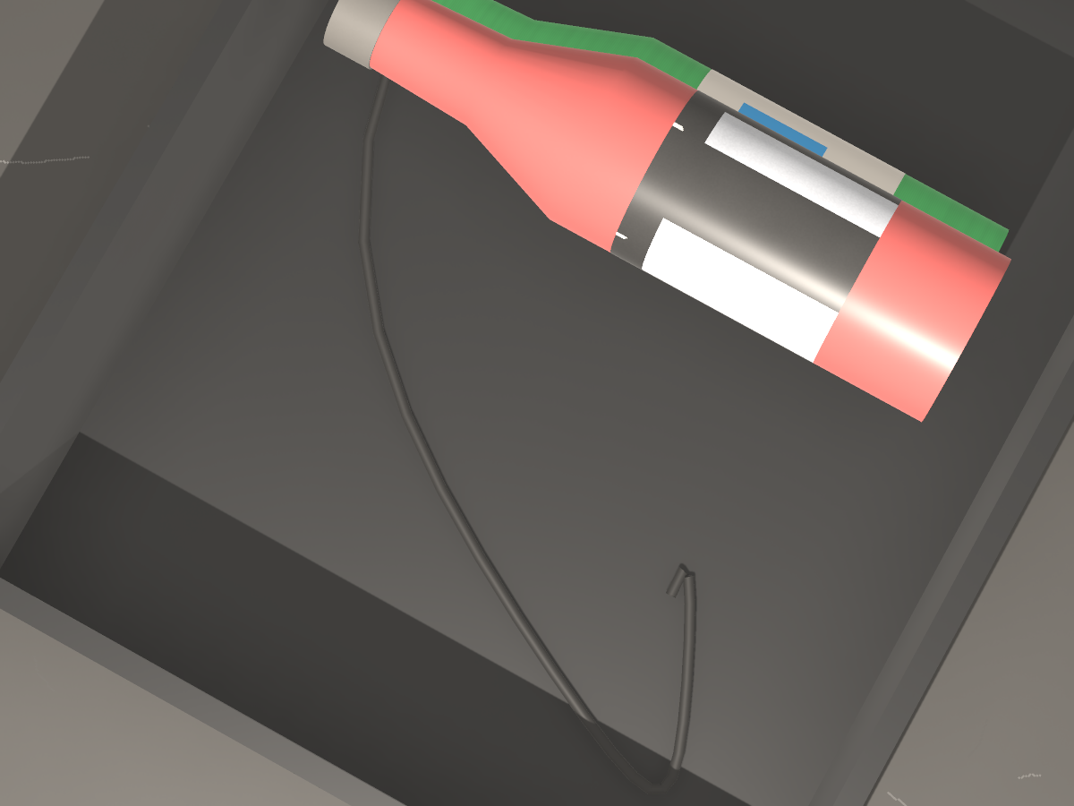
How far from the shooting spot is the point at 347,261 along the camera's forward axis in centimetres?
119.9

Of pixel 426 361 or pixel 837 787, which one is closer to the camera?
pixel 837 787

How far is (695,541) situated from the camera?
1.185m

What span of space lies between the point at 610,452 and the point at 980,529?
16.3 centimetres

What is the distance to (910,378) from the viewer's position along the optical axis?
3.558 ft

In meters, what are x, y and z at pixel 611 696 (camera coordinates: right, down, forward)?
(0.026, 0.101, 1.178)

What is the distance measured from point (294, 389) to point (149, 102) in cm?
11.6

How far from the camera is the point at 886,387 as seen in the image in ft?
3.584

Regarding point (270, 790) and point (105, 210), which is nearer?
point (105, 210)

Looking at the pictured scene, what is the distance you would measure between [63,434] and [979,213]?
328 mm

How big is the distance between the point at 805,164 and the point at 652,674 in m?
0.196

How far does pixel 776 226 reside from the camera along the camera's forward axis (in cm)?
108.1

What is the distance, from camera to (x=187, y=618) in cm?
118.2

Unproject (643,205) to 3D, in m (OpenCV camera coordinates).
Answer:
(0.034, -0.063, 1.088)

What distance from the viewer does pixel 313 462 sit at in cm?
118.9

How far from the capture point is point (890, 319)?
1.079 m
